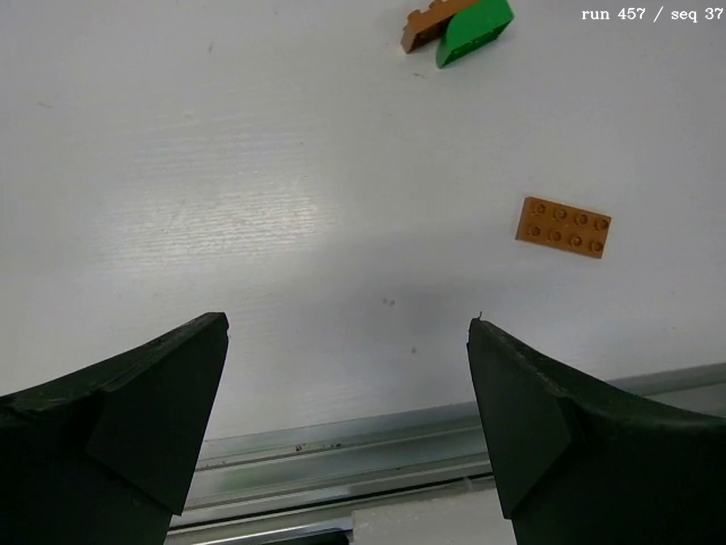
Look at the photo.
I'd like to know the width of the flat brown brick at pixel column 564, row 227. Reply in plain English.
Approximately 0.032 m.
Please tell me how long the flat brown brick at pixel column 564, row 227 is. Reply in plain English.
Estimated 0.066 m.
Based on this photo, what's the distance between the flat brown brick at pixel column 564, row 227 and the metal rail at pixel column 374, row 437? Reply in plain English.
It's about 0.208 m.
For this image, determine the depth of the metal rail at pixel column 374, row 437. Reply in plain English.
0.334 m from the camera.
